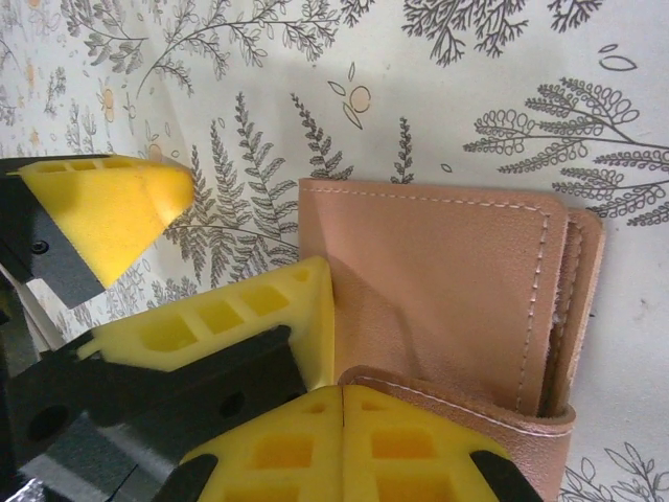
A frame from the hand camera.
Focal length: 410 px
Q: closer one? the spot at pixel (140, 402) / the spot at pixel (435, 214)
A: the spot at pixel (140, 402)
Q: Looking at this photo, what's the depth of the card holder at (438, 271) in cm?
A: around 10 centimetres
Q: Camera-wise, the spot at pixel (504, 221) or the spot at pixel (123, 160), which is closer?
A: the spot at pixel (504, 221)
